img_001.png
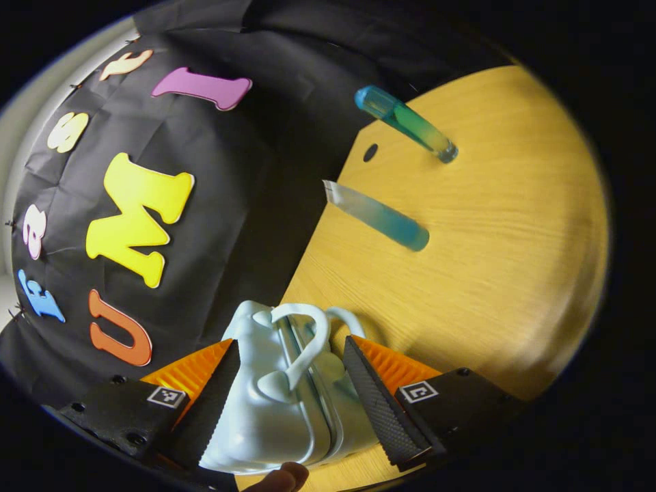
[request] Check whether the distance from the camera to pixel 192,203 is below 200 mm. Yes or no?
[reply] No.
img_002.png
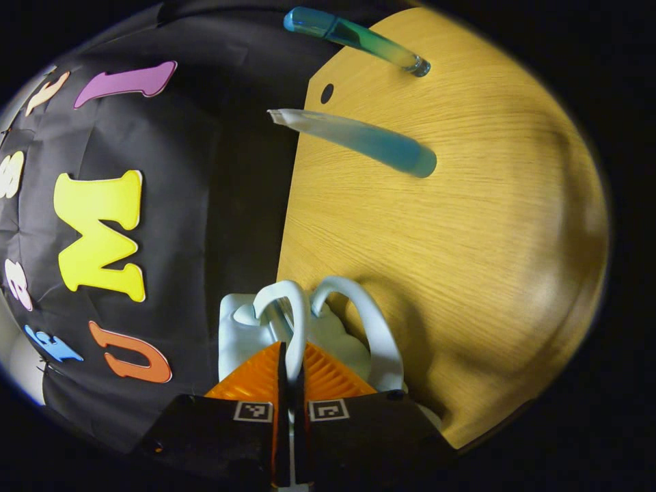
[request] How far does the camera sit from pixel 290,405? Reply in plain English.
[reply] That's 72 mm.
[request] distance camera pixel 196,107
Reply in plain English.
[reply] I'd estimate 310 mm.
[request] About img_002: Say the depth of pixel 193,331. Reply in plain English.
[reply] The depth is 438 mm.
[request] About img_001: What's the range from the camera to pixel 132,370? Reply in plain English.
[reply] Approximately 403 mm.
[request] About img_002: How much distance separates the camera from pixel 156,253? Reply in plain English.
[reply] Around 363 mm.
